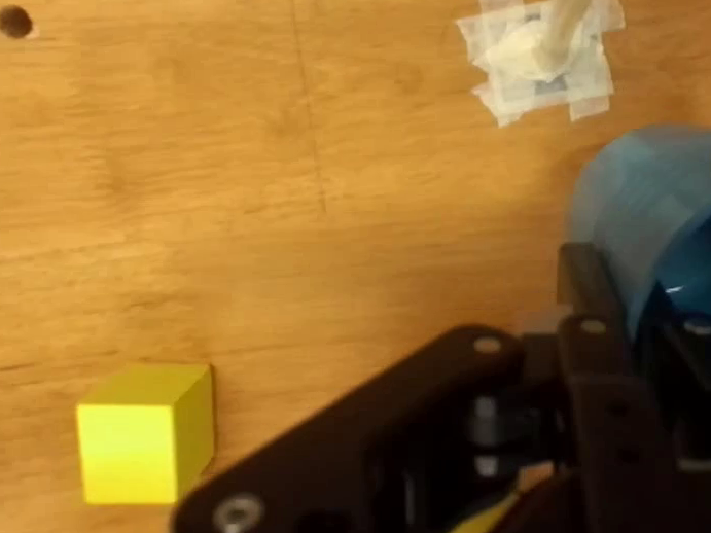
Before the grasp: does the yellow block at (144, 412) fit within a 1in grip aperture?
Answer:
nope
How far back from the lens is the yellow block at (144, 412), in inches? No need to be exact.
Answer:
9
